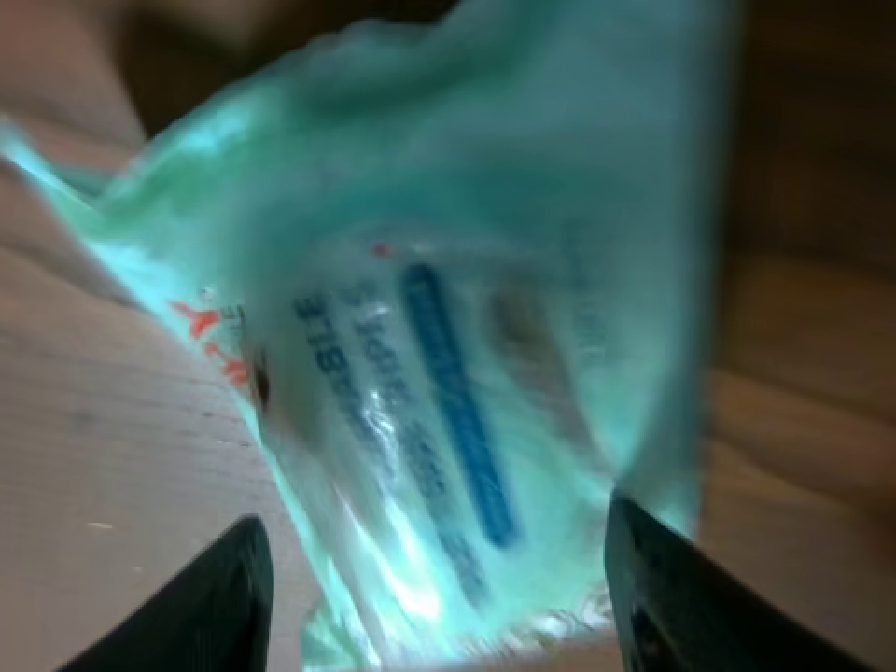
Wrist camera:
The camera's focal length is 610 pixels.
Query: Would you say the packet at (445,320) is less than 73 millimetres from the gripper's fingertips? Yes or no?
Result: yes
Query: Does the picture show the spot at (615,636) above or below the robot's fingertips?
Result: below
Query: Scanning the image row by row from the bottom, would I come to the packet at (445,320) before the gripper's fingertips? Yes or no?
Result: no
